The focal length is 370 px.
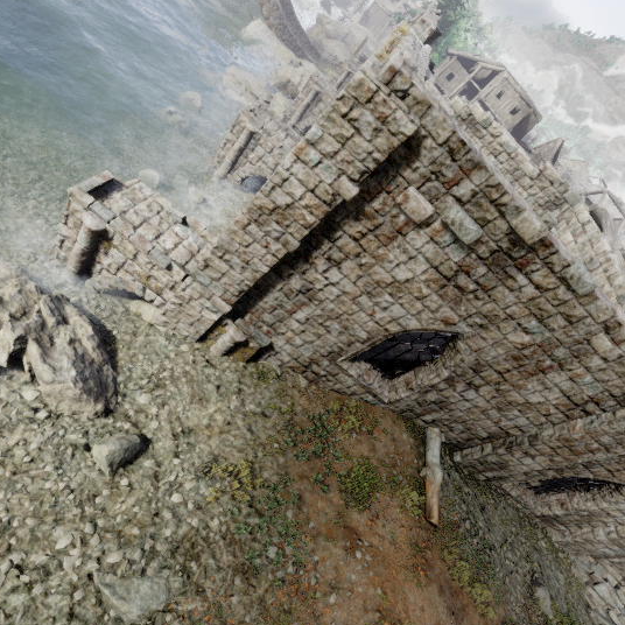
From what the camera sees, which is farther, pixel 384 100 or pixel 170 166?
pixel 170 166

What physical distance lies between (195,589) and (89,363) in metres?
5.37

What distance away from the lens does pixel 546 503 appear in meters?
12.8

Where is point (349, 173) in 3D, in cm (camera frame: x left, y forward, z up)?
(-68, 667, 256)

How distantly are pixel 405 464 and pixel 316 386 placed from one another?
327 centimetres

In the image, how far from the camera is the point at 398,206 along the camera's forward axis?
7132 mm

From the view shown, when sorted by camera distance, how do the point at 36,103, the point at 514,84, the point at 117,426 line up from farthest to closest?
the point at 514,84, the point at 36,103, the point at 117,426

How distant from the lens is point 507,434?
10.7 m

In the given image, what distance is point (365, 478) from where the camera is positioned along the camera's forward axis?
9235 mm

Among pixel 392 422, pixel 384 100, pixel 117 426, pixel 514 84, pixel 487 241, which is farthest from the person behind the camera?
pixel 514 84

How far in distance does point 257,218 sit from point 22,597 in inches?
307

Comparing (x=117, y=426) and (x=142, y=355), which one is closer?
(x=117, y=426)

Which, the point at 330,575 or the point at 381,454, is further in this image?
the point at 381,454

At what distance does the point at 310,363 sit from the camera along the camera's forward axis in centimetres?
1082

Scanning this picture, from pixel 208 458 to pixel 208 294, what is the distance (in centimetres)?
397

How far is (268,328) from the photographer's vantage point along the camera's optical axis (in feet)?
34.0

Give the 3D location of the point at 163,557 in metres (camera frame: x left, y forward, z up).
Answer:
(2.87, 7.62, -4.75)

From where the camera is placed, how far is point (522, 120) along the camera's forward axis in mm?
40906

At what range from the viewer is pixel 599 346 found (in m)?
7.82

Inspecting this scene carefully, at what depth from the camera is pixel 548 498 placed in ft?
42.0

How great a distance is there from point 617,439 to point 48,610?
40.5 ft

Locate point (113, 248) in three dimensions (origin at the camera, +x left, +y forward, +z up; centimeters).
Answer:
(516, 988, 168)

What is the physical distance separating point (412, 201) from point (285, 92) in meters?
26.9
